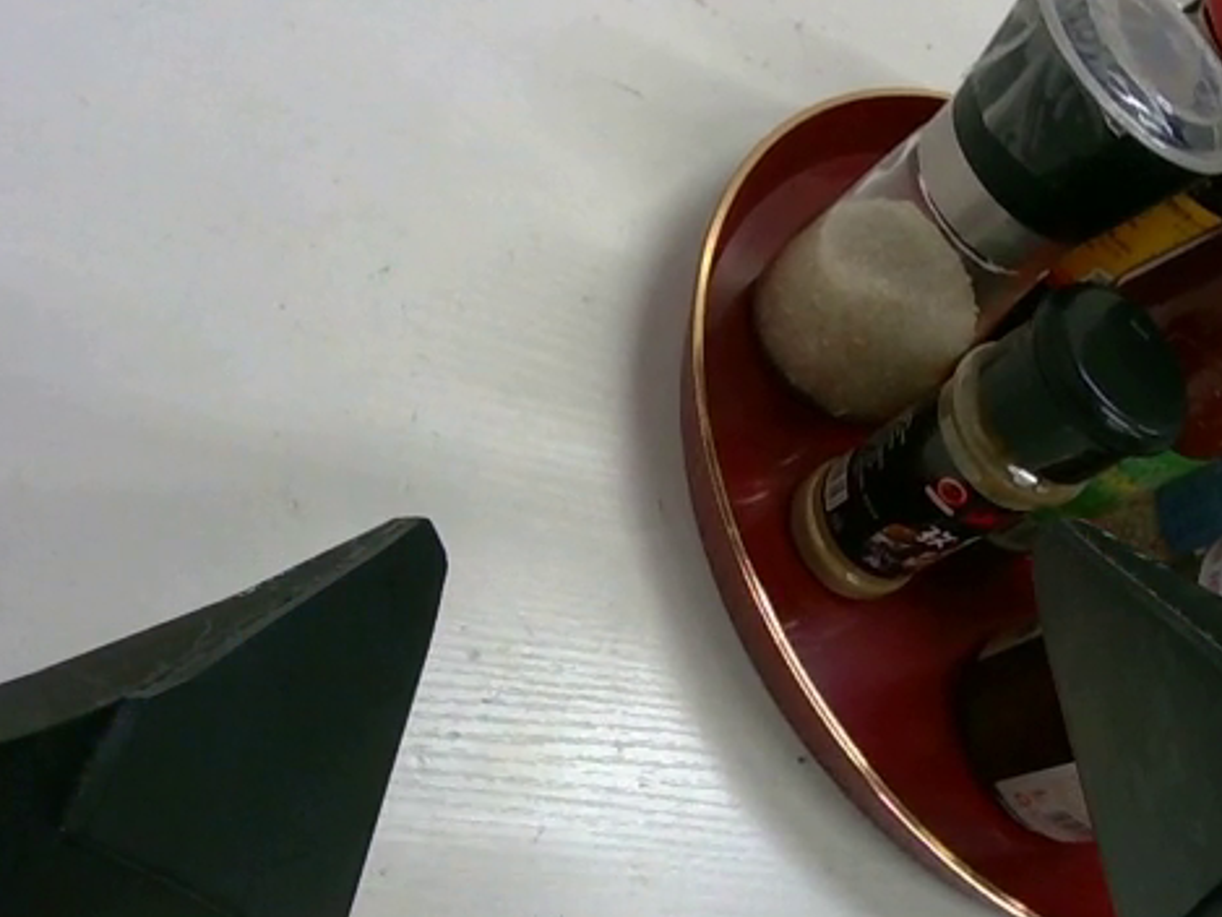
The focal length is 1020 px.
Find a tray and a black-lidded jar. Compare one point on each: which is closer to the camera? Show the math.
Tray: pixel (863, 673), depth: about 27.3 cm
Black-lidded jar: pixel (1077, 394), depth: about 20.1 cm
Comparison: 20.1 < 27.3
Closer to the camera: black-lidded jar
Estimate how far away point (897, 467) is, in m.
0.24
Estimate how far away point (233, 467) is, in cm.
21.6
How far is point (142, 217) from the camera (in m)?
0.23
